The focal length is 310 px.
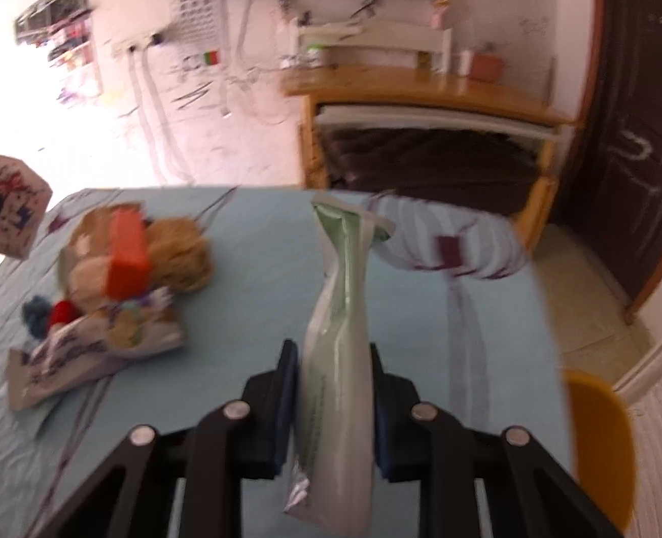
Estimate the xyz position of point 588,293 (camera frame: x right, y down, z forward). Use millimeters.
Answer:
(1292, 108, 1167)

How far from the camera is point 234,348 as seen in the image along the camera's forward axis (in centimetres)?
16.5

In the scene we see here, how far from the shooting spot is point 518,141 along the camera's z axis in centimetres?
130.2

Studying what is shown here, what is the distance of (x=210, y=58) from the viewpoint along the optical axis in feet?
3.723

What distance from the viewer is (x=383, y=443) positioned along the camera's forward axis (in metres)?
0.066

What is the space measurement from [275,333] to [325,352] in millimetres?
88

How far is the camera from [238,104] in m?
1.302

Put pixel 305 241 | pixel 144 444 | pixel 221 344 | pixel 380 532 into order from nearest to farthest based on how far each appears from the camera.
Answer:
pixel 144 444
pixel 380 532
pixel 221 344
pixel 305 241

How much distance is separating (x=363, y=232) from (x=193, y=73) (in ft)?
5.051

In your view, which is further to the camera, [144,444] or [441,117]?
[441,117]

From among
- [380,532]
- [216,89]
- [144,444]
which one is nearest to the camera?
[144,444]

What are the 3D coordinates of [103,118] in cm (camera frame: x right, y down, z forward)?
(-120.5, -81.3, 118.7)

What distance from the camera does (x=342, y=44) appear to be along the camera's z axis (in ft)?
3.746

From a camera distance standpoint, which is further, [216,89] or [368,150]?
[216,89]

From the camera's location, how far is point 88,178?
4.534 ft

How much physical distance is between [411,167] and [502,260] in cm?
82.4

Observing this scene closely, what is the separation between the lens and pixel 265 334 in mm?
172

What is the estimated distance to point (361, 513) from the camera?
0.059m

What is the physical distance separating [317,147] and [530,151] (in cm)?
111.3

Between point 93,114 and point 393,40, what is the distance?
1.573 meters

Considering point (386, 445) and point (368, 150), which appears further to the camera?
point (368, 150)

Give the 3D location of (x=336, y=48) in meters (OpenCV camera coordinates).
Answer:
(0.025, -1.011, 1.172)

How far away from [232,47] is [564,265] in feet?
6.444
